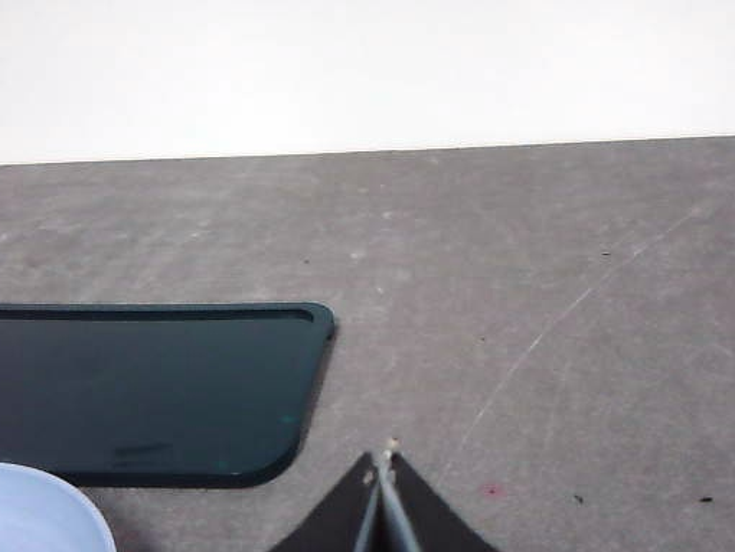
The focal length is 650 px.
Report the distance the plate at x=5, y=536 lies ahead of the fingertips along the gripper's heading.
133 millimetres.
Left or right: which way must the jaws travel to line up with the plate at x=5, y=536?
Left.
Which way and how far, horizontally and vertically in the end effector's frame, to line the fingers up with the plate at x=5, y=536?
Left by 165 millimetres, down by 110 millimetres.
